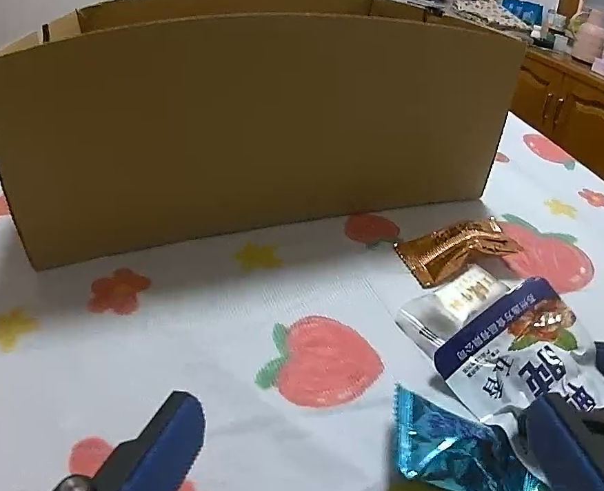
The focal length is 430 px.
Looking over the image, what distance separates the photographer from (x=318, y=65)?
0.193 m

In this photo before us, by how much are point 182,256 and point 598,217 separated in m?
0.316

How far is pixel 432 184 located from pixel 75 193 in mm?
215

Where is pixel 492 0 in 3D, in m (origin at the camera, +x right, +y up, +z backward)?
(0.888, 1.254, -1.706)

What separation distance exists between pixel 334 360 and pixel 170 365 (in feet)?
0.230

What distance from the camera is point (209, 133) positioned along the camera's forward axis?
0.655ft

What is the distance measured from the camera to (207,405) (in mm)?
154

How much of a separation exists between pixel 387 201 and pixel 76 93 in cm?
19.3

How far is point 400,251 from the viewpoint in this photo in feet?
0.773

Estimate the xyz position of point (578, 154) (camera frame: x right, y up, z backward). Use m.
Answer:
(0.954, 0.344, -1.236)

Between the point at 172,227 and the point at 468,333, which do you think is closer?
the point at 468,333

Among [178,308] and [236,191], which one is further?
[236,191]

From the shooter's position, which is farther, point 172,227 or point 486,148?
point 486,148

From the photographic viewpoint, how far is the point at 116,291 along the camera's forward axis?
0.203 meters

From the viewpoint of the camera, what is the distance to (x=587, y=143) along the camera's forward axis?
1.185m

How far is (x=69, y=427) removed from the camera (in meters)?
0.140

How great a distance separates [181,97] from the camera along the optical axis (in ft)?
0.602
